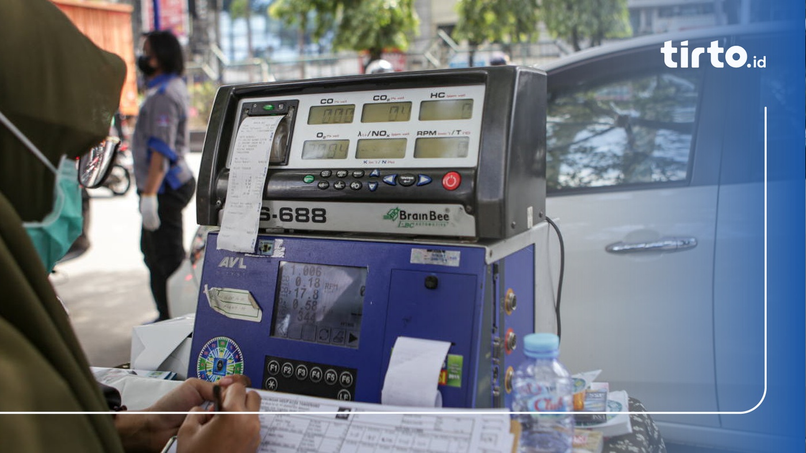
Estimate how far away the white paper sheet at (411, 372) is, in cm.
133.6
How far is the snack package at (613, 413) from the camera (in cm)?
149.0
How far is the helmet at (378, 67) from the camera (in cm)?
584.0
